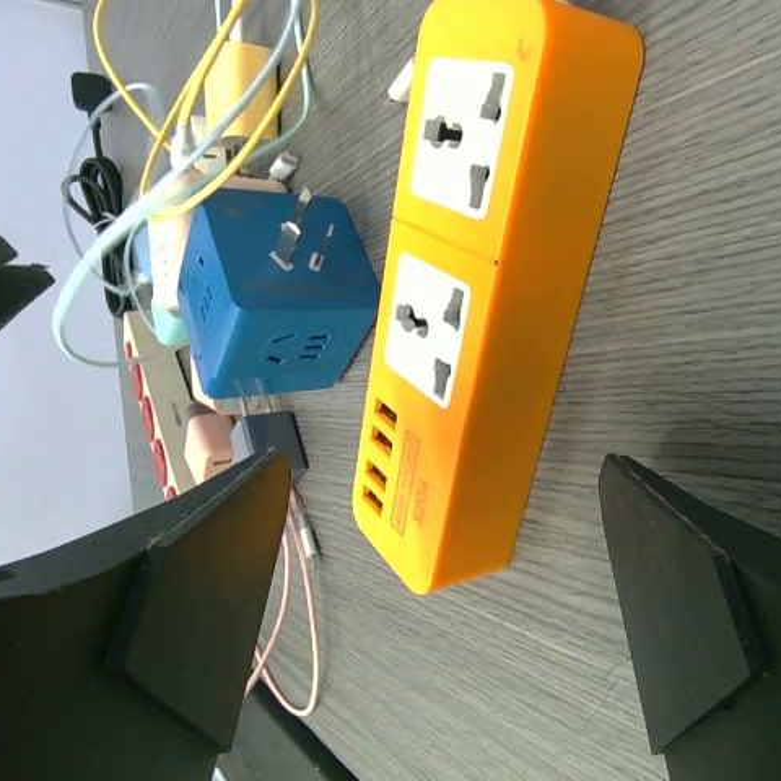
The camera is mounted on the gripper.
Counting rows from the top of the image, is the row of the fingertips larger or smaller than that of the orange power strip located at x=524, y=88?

larger

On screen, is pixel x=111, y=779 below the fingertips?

yes

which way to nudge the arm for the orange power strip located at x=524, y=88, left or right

right

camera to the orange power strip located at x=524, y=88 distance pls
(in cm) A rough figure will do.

13

